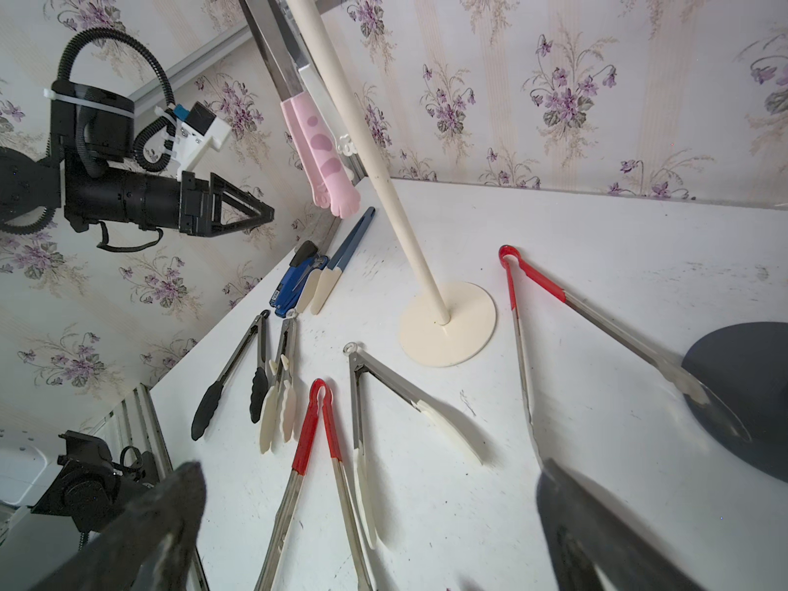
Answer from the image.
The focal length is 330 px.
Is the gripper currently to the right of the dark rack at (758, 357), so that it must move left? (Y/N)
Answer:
N
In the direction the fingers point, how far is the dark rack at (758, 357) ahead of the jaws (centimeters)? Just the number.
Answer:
18.1
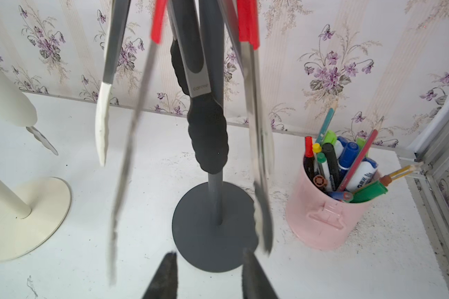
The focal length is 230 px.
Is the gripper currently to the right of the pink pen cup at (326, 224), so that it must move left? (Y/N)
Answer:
N
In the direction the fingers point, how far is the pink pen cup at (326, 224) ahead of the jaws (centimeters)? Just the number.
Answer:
15.3
